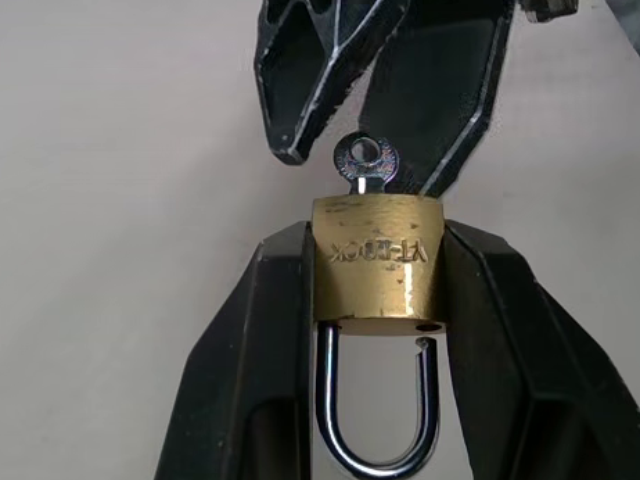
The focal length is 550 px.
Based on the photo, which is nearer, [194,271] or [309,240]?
[309,240]

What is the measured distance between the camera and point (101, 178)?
0.728 feet

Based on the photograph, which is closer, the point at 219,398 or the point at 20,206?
the point at 219,398

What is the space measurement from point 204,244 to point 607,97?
0.646 feet

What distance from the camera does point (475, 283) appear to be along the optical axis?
0.077 meters

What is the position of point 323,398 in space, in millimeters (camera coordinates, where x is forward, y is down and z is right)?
(87, 25, 1)

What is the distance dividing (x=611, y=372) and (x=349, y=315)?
1.46 inches

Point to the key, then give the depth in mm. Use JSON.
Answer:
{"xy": [366, 160], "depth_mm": 97}

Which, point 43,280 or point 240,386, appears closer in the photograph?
point 240,386

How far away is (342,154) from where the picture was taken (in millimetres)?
97

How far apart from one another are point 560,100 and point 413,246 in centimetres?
20.0

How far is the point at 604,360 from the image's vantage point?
0.065m

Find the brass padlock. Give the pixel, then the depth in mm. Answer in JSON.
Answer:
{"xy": [374, 267], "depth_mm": 88}

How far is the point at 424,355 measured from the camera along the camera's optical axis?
0.316 feet

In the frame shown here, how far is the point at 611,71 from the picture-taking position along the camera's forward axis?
263mm

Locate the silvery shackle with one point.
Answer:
(378, 461)

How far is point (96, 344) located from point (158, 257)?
0.037 metres

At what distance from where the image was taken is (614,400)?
62 mm

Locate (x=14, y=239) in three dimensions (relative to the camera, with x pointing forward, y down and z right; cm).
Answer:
(20.6, 0.0, -11.5)

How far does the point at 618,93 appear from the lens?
0.834 feet
